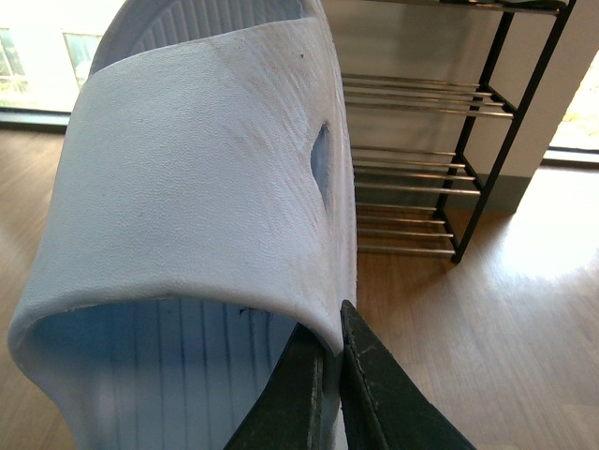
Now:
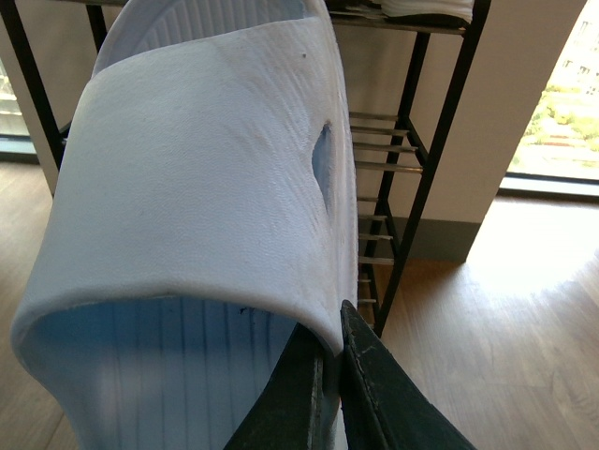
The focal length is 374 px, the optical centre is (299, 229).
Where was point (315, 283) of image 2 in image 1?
moved
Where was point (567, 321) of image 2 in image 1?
[570, 321]
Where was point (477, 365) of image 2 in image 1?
[479, 366]
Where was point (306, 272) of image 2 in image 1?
moved
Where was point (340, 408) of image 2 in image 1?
on the gripper
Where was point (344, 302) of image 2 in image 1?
on the gripper
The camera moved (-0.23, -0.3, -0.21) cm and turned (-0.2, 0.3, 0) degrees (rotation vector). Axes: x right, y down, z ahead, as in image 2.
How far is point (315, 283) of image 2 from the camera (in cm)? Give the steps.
Same point in image 1: it moved, so can't triangulate
Depth by eye ≈ 7.7 cm
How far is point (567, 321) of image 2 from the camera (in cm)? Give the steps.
Same point in image 1: (570, 321)
Lens distortion: small
Without the rotation = (570, 321) rotated by (0.2, -0.3, 0) degrees = (567, 319)
Shift in y = 319 - 321 = -2 px, too small to triangulate
Depth by eye ≈ 76.2 cm
